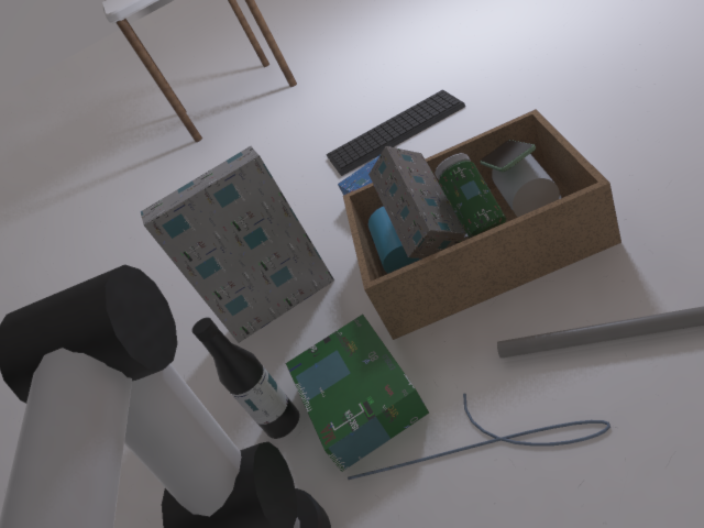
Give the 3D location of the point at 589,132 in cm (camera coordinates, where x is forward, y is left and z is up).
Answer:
(120.2, -48.1, 26.7)

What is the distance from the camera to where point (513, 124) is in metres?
1.118

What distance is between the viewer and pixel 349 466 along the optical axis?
0.848 metres

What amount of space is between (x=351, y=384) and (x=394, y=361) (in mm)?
71

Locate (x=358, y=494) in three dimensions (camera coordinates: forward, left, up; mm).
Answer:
(811, -9, -307)

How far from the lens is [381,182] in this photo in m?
1.044

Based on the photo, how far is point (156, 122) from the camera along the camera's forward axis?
2.491 meters

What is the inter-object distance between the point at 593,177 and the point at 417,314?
34.4 centimetres

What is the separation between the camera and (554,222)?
2.964 feet

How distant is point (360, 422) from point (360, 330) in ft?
0.582

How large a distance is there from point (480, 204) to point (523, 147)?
15.5 centimetres

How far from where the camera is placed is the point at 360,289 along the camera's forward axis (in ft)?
3.725

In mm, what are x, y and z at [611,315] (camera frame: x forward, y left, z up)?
(847, -371, -73)

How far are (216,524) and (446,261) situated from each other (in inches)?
18.81

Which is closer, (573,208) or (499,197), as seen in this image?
(573,208)

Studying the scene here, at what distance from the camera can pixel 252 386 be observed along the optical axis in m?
0.879

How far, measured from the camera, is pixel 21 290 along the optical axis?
1.781 m

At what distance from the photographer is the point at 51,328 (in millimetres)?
553

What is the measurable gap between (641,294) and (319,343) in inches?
19.51
